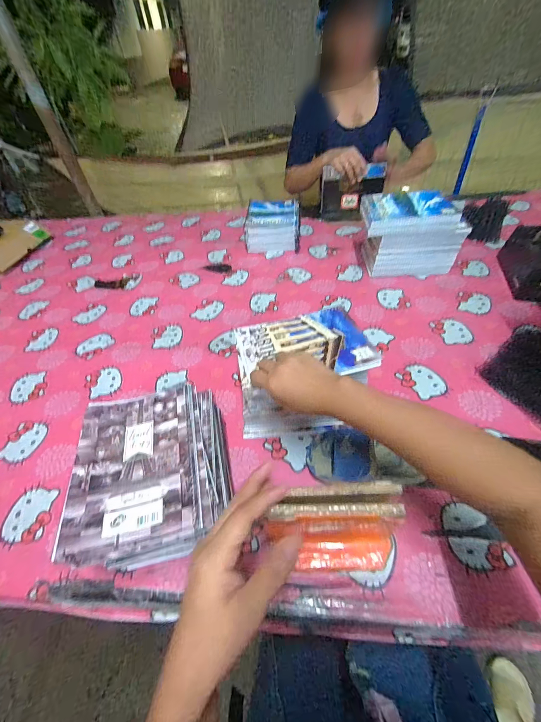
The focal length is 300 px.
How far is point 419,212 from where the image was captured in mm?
715

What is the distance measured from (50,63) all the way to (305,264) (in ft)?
6.858

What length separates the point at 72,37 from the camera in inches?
65.97

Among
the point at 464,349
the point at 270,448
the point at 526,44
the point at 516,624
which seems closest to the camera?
the point at 516,624

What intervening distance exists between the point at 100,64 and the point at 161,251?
6.048 ft

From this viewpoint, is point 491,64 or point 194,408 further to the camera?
point 491,64

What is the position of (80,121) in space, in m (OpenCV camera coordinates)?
(-1.184, -1.495, 1.882)

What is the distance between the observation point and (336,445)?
45.9cm

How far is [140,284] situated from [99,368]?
320mm

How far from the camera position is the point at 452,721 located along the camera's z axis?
372mm

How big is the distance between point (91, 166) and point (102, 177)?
0.066m

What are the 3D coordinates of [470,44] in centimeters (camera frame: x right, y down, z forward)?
(84.1, -132.7, 126.7)

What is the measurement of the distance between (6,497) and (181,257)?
0.751 m

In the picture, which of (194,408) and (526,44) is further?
(526,44)

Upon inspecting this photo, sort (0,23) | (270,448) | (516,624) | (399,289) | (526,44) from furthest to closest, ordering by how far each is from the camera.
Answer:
(526,44) > (0,23) > (399,289) > (270,448) > (516,624)

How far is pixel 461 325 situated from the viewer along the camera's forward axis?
0.653 meters

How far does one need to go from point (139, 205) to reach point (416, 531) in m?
2.063

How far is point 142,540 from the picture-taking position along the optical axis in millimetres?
320

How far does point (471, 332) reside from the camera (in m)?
0.640

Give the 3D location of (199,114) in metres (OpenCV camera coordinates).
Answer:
(-0.361, -1.260, 1.544)

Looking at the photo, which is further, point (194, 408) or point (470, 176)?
point (470, 176)

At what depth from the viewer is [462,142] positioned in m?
1.472

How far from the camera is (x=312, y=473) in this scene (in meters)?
0.456
